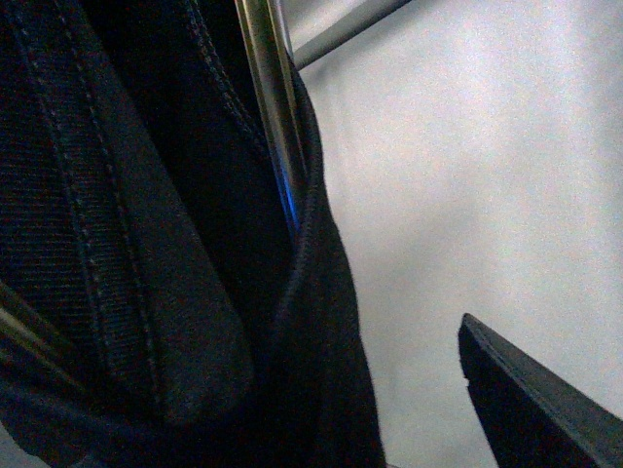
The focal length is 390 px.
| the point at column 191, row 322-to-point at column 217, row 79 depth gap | 24mm |
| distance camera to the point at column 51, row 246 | 70mm |
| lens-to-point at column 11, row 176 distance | 71mm |
